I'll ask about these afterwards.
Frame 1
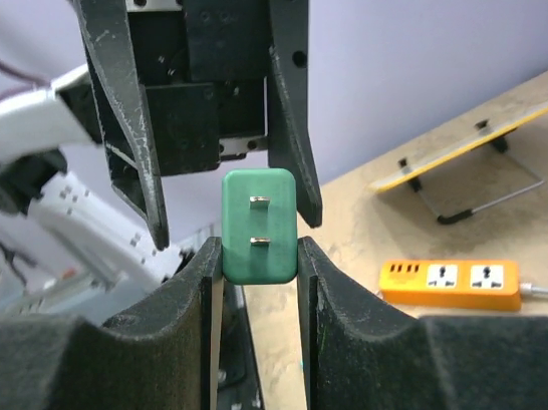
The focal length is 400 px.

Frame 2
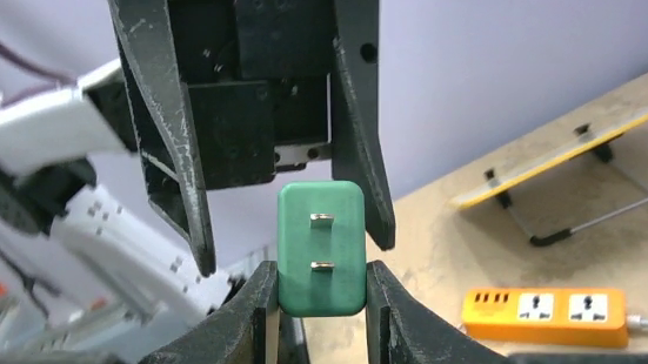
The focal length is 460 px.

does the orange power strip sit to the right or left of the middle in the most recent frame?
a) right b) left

a) right

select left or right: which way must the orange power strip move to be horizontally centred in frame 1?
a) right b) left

b) left

